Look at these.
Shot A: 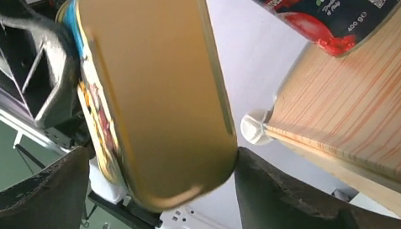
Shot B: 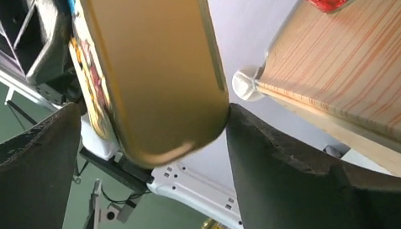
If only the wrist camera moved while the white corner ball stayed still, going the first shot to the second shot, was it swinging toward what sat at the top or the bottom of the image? the bottom
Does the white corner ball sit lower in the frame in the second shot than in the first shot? no
